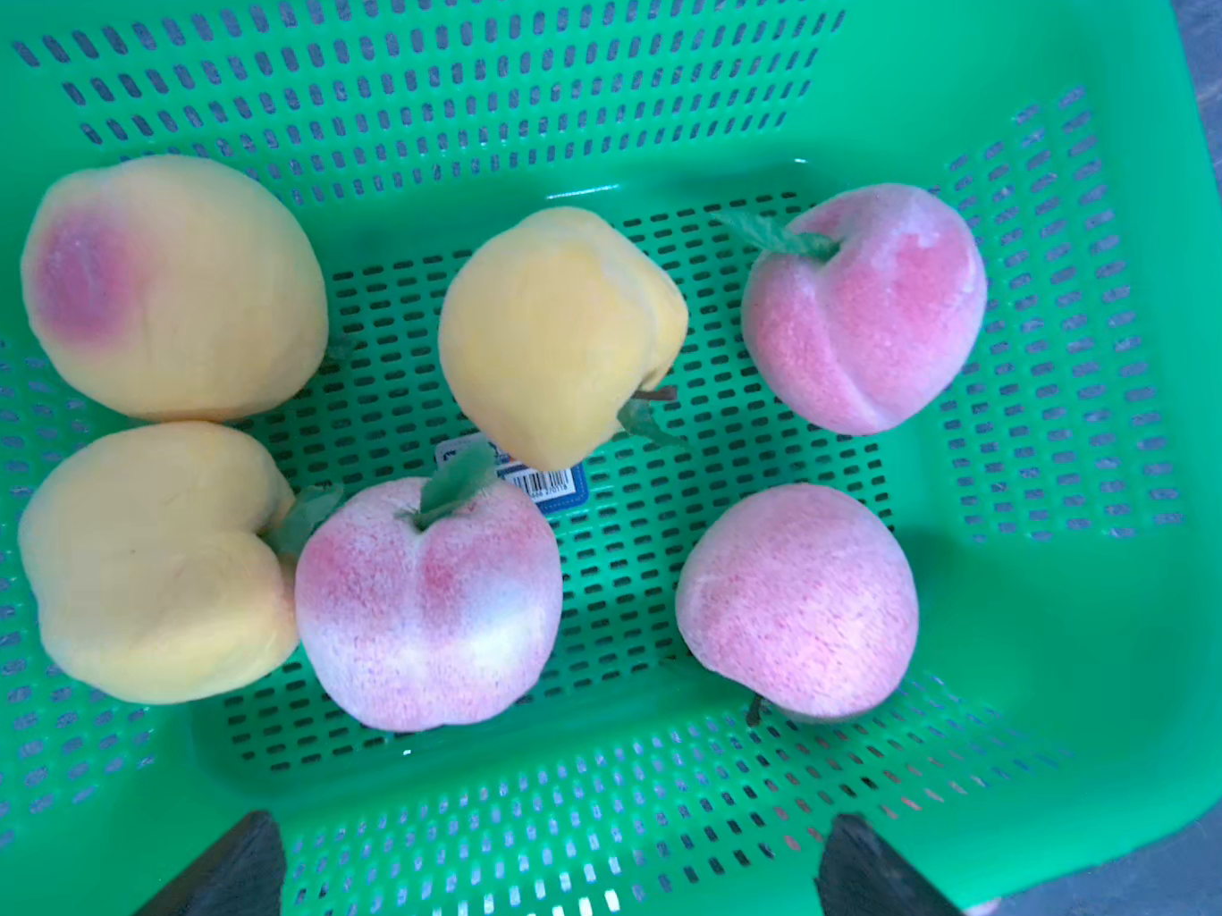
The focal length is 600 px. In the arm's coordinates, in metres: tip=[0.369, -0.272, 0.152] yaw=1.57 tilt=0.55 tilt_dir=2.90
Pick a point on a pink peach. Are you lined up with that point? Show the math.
Pink peach: at (425, 609)
Where the gripper would land: (503, 717)
Gap right in the image ≈ -0.022 m
Gap up in the image ≈ 0.030 m
Image right, in the arm's axes = (cos(yaw), sin(yaw)) = (cos(1.57), sin(1.57)) = (0.001, 1.000)
Image up, in the arm's axes = (-sin(yaw), cos(yaw)) = (-1.000, 0.001)
Move = gap right × image right + gap up × image up = -0.022 × (0.001, 1.000) + 0.030 × (-1.000, 0.001) = (-0.030, -0.022) m
Target = tip + move = (0.369, -0.272) + (-0.030, -0.022) = (0.339, -0.294) m
Distance to move = √((-0.030)² + (-0.022)²) = 0.037 m
Lined up (within 0.02 m)? 0.037 ≥ 0.02, so no
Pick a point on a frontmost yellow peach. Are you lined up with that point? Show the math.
Frontmost yellow peach: at (561, 322)
Where the gripper would land: (503, 717)
Gap right in the image ≈ 0.015 m
Gap up in the image ≈ 0.103 m
Image right, in the arm's axes = (cos(yaw), sin(yaw)) = (cos(1.57), sin(1.57)) = (0.001, 1.000)
Image up, in the arm's axes = (-sin(yaw), cos(yaw)) = (-1.000, 0.001)
Move = gap right × image right + gap up × image up = 0.015 × (0.001, 1.000) + 0.103 × (-1.000, 0.001) = (-0.103, 0.015) m
Target = tip + move = (0.369, -0.272) + (-0.103, 0.015) = (0.266, -0.257) m
Distance to move = √((-0.103)² + 0.015²) = 0.104 m
Lined up (within 0.02 m)? 0.104 ≥ 0.02, so no
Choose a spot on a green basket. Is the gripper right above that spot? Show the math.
Green basket: at (550, 873)
Where the gripper would land: (503, 717)
Gap right in the image ≈ 0.012 m
Gap up in the image ≈ -0.040 m
Image right, in the arm's axes = (cos(yaw), sin(yaw)) = (cos(1.57), sin(1.57)) = (0.001, 1.000)
Image up, in the arm's axes = (-sin(yaw), cos(yaw)) = (-1.000, 0.001)
Move = gap right × image right + gap up × image up = 0.012 × (0.001, 1.000) + (-0.040) × (-1.000, 0.001) = (0.040, 0.012) m
Target = tip + move = (0.369, -0.272) + (0.040, 0.012) = (0.409, -0.260) m
Distance to move = √(0.040² + 0.012²) = 0.042 m
Lined up (within 0.02 m)? 0.042 ≥ 0.02, so no
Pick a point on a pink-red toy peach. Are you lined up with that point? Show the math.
Pink-red toy peach: at (794, 583)
Where the gripper would land: (503, 717)
Gap right in the image ≈ 0.082 m
Gap up in the image ≈ 0.035 m
Image right, in the arm's axes = (cos(yaw), sin(yaw)) = (cos(1.57), sin(1.57)) = (0.001, 1.000)
Image up, in the arm's axes = (-sin(yaw), cos(yaw)) = (-1.000, 0.001)
Move = gap right × image right + gap up × image up = 0.082 × (0.001, 1.000) + 0.035 × (-1.000, 0.001) = (-0.035, 0.082) m
Target = tip + move = (0.369, -0.272) + (-0.035, 0.082) = (0.334, -0.190) m
Distance to move = √((-0.035)² + 0.082²) = 0.089 m
Lined up (within 0.02 m)? 0.089 ≥ 0.02, so no
